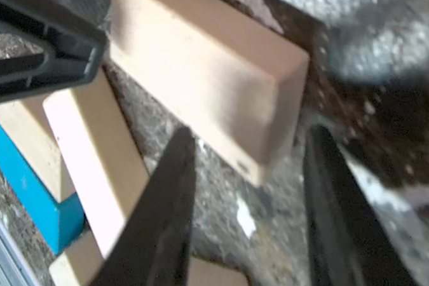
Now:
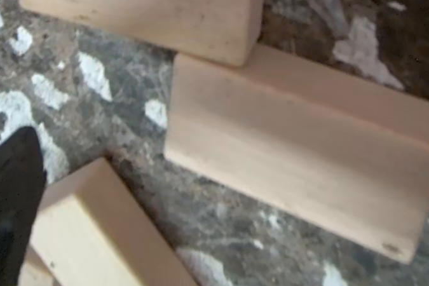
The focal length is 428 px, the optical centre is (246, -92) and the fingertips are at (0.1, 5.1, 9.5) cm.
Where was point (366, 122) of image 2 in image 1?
[223, 45]
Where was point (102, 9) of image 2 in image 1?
out of view
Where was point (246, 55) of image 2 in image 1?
out of view
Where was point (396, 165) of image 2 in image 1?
[243, 88]
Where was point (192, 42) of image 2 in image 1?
out of view
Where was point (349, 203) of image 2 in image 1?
[220, 120]
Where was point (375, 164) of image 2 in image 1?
[230, 86]
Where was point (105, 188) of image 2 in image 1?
[96, 91]
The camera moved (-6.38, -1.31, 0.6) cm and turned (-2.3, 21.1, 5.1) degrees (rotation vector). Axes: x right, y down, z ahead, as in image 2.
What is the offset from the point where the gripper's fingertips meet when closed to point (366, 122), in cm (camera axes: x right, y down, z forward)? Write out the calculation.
Same point in image 1: (223, 45)
Lens distortion: small
With the camera's turn undone = (223, 45) rotated by (2.3, -21.1, -5.1) degrees = (69, 46)
Disparity in x = 69 − 366 = -297 px
Pixels from centre = 69 − 246 = -177 px
Depth = (focal length × move right − pixels from centre × move ahead) ÷ disparity = (428 × (-6.38) − (-177) × 0.6) ÷ (-297) = (-2730.64 − (-106.2)) ÷ (-297) = -2624.44 ÷ (-297) = 8.8 cm
Right of the camera ≈ 2.5 cm
Down from the camera ≈ 4.1 cm
Offset = (right, down, depth) − fingertips = (2.5, 4.1, 8.8) − (0.1, 5.1, 9.5) = (2.4, -1.0, -0.7) cm
Between the fingers? maybe
